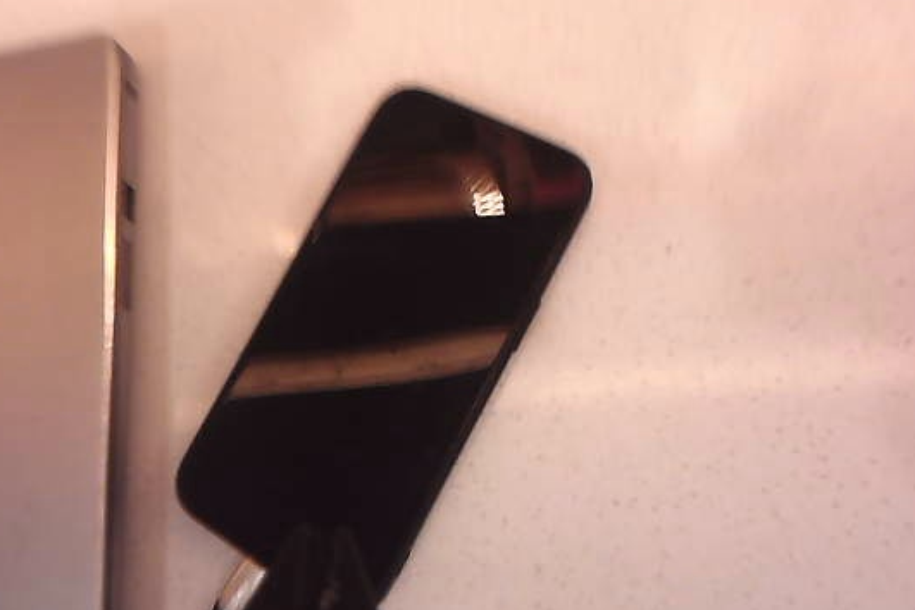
<question>State the lateral offset of the phone located at column 390, row 347 with respect to the gripper tips.</question>
<answer>right by 3mm</answer>
<question>distance from camera to the phone located at column 390, row 347?</question>
<answer>254mm</answer>
